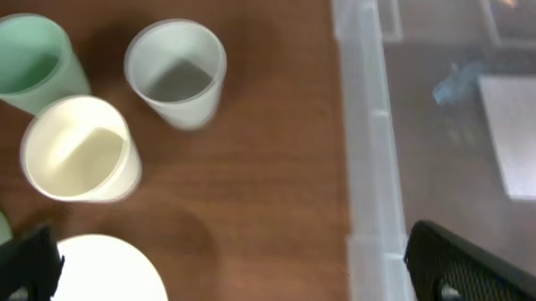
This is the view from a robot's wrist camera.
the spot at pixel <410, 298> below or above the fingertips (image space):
below
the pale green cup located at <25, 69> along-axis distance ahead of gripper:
26 centimeters
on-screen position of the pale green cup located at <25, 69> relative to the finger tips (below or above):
above
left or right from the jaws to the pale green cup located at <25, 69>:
left
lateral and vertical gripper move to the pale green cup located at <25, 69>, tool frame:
20 centimeters to the left, 4 centimeters down
